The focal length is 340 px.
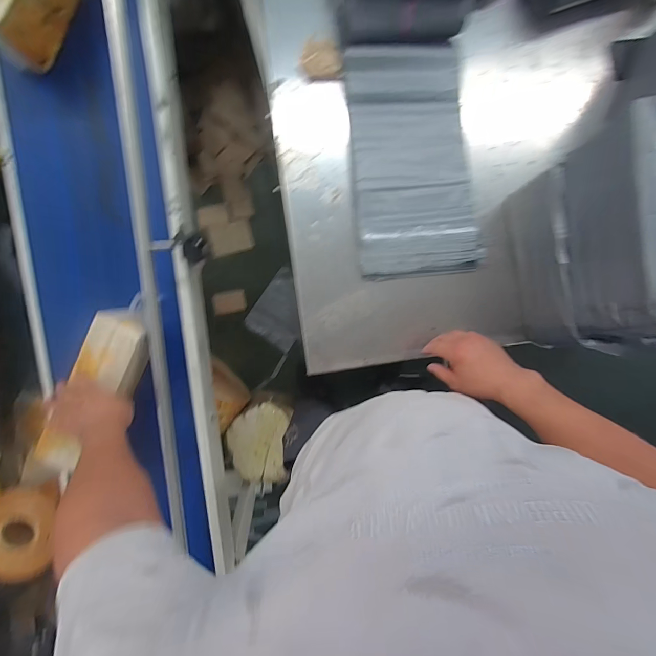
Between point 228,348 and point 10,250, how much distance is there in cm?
75.7

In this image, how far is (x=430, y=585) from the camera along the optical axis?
0.195 metres

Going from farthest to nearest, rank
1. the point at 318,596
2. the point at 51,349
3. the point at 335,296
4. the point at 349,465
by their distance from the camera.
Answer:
1. the point at 51,349
2. the point at 335,296
3. the point at 349,465
4. the point at 318,596

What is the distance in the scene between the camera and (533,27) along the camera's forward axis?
2.310 ft

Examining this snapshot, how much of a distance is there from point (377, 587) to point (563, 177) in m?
0.644

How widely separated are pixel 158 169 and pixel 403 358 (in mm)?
657

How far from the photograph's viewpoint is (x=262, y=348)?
4.652 ft

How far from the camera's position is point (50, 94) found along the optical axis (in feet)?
2.395

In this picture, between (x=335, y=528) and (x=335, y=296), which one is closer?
(x=335, y=528)

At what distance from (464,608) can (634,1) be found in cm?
114.2

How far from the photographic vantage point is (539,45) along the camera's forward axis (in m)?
0.711

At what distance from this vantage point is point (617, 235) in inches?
18.46

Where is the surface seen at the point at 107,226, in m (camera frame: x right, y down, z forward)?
(-0.486, -0.223, 0.757)

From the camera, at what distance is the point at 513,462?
27.2 centimetres

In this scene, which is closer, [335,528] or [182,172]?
[335,528]

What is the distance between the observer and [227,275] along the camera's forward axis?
4.622 feet

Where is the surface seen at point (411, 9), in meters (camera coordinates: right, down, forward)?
(0.155, -0.593, 0.640)

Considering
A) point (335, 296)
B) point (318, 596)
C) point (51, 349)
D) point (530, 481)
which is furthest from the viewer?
point (51, 349)

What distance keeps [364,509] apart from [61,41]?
1.045 metres

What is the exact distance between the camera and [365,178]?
664mm

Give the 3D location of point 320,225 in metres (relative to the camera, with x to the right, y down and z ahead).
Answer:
(-0.014, -0.194, 0.648)

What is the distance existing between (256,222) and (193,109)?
0.474 meters

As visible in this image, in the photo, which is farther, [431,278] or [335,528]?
[431,278]
